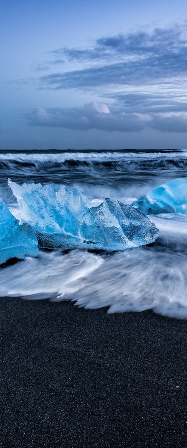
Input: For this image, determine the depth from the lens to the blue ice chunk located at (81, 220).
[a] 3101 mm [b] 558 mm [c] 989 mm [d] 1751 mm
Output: [a] 3101 mm
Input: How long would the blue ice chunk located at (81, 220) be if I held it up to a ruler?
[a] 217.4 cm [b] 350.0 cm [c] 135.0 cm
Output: [c] 135.0 cm
